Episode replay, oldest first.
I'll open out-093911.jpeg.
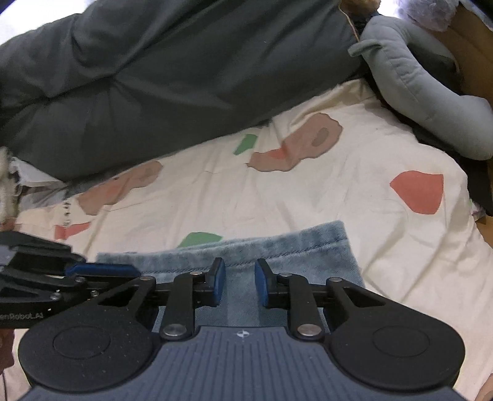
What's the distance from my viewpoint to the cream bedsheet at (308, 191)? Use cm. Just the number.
25.8
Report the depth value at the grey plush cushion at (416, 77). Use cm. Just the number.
19.6
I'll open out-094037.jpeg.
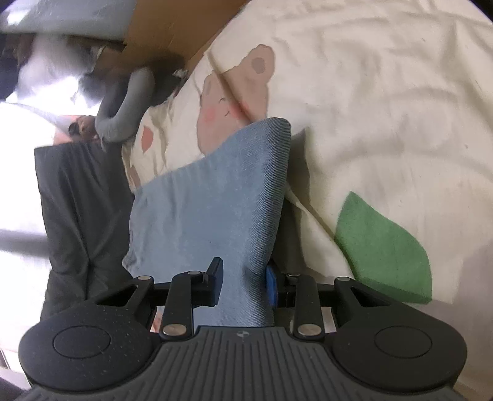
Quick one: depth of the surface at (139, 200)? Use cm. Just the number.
47.9
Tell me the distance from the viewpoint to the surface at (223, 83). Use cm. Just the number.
28.6
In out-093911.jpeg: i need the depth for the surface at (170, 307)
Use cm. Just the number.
6.6
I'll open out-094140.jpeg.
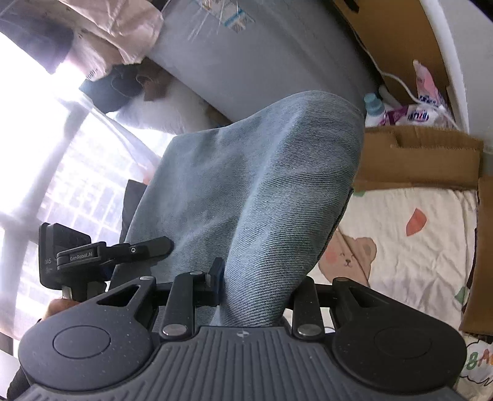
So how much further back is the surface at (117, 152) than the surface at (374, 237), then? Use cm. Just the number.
25.8
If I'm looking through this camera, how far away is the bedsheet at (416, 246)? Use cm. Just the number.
46.0
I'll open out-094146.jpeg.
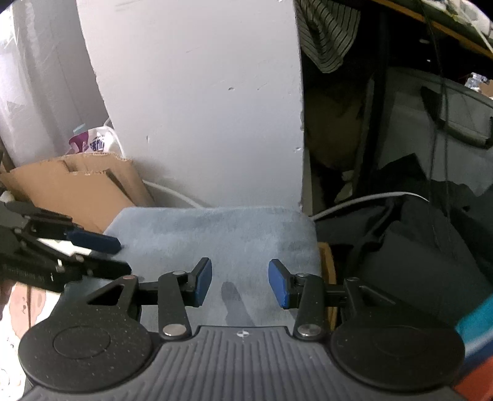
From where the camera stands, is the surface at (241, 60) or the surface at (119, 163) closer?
surface at (241, 60)
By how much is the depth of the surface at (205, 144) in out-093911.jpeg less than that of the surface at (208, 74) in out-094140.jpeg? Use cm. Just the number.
19.4
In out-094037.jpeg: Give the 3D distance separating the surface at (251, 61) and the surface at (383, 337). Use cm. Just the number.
29.2
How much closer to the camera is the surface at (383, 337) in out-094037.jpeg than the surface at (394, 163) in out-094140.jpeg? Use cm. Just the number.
44.5
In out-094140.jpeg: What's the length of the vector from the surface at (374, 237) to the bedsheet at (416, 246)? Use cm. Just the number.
12.9
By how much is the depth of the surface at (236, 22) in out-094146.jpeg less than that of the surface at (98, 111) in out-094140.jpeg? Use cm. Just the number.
56.1
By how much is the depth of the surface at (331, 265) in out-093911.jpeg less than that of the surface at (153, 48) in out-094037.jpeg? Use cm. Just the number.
35.3
